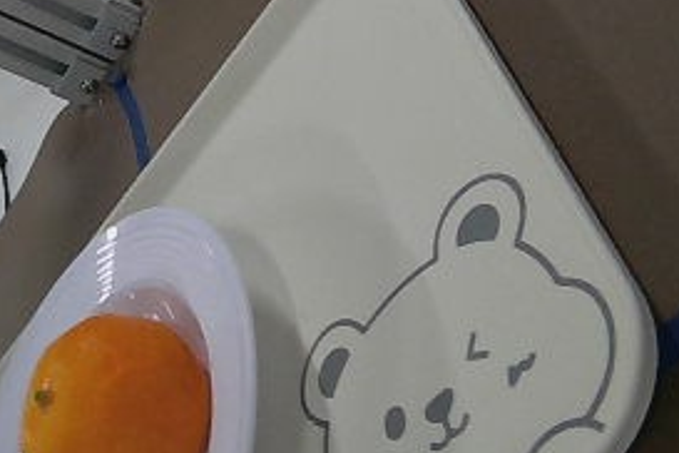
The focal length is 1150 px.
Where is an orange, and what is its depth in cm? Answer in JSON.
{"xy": [118, 396], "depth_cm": 40.9}
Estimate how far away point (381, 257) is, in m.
0.376
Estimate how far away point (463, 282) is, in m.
0.337
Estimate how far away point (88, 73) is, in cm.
63.3
